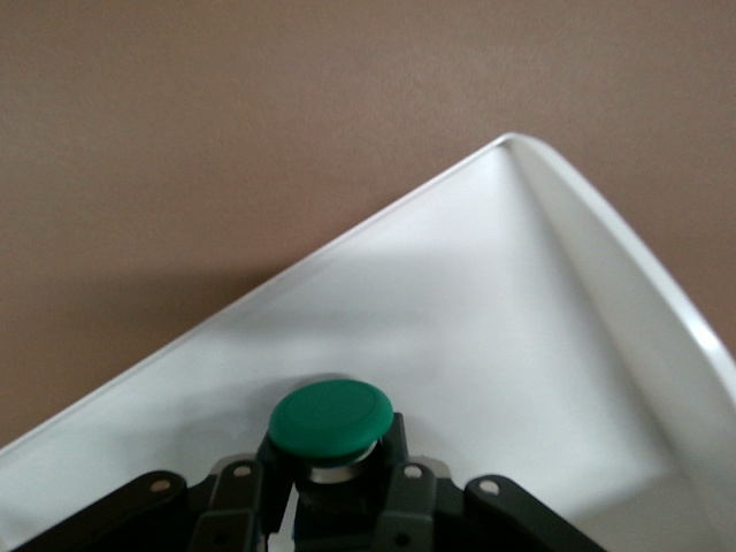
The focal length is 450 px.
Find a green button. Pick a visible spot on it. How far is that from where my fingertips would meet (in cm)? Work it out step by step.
Where the fingertips would meet: at (341, 439), depth ≈ 16.4 cm
Green button: at (330, 419), depth ≈ 13.4 cm
Forward = object depth - fingertip depth = 13.4 - 16.4 = -3.0 cm
Right of the fingertips ≈ -0.1 cm
Down from the fingertips ≈ -1.7 cm
Straight-line distance = √(forward² + right² + down²) = √((-3.0)² + (-0.1)² + (-1.7)²) = 3.4 cm
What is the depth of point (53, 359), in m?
0.25
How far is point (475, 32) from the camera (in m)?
0.22
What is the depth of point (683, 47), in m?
0.23
